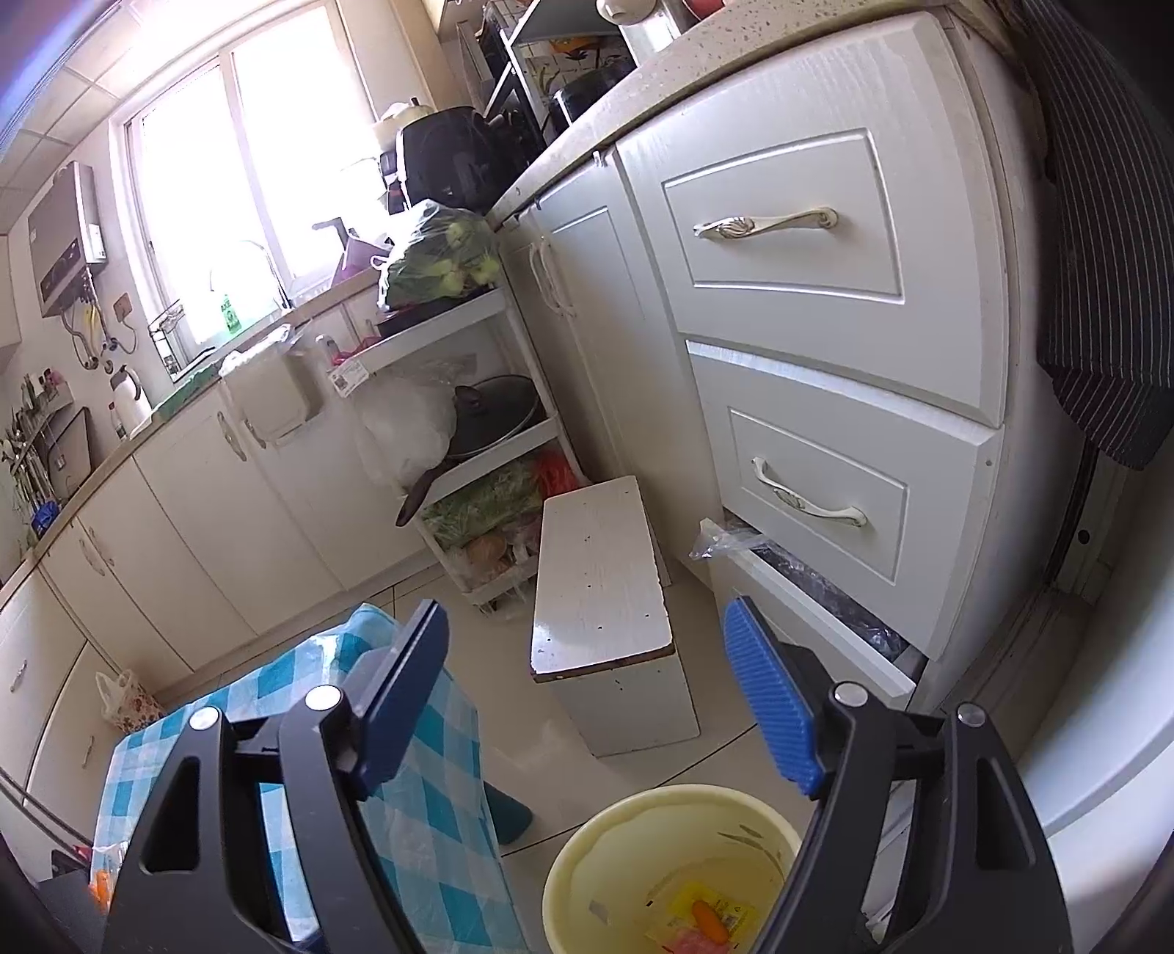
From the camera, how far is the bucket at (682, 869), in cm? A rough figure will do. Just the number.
40
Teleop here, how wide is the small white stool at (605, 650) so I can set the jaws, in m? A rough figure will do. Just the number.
0.17
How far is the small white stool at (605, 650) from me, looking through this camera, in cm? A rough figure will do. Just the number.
49
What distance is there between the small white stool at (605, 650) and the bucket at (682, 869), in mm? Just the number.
308
